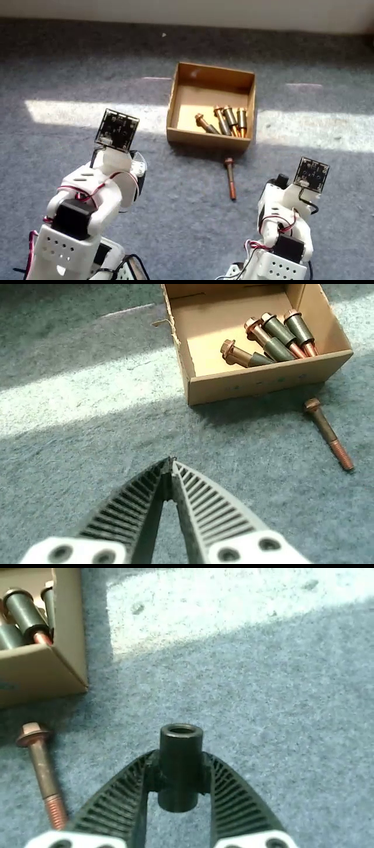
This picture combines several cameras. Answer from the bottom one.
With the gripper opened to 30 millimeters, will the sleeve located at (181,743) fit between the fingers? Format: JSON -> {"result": true}
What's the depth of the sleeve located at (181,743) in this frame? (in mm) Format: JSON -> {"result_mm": 105}
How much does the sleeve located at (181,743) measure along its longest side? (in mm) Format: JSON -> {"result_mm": 38}
